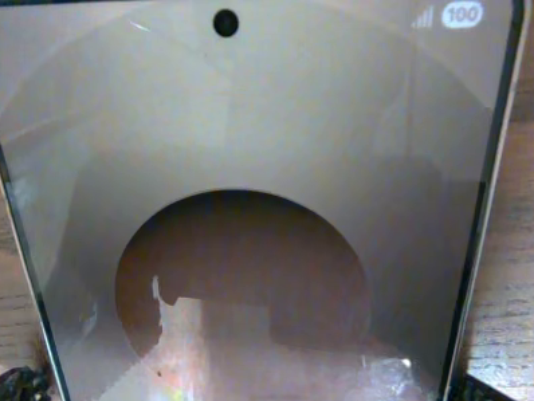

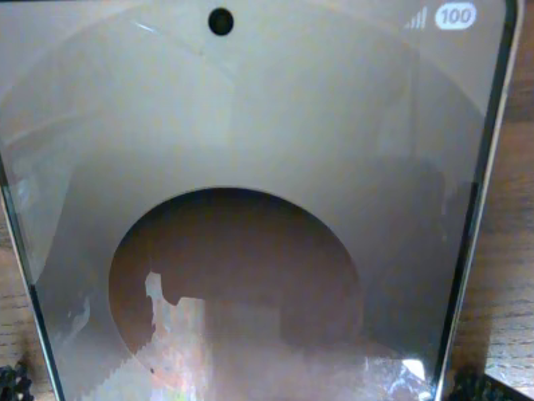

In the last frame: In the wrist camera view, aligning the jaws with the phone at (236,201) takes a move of zero inches to the left and two inches up.
